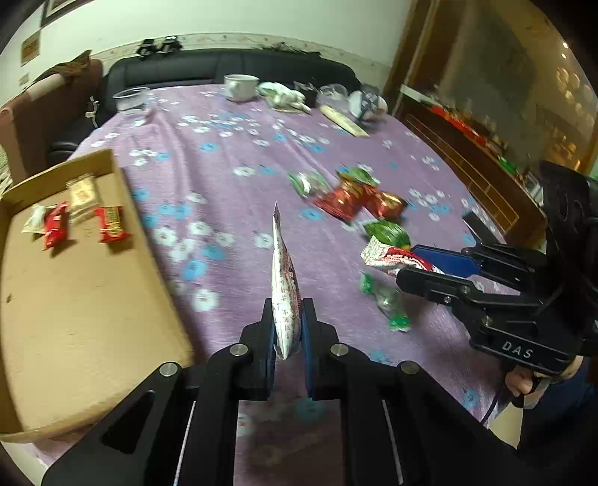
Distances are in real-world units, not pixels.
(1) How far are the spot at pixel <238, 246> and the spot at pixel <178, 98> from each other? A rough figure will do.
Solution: approx 515 mm
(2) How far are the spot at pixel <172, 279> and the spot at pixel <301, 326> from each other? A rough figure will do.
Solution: approx 118 mm
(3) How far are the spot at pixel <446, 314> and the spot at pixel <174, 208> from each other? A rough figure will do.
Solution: approx 306 mm
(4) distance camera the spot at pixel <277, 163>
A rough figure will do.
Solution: The depth is 306 mm.
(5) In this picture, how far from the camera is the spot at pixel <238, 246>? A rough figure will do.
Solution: Approximately 202 mm.
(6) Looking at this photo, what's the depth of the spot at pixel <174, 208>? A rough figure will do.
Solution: Approximately 214 mm.
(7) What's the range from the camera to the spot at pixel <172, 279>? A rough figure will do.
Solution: I'd estimate 166 mm.
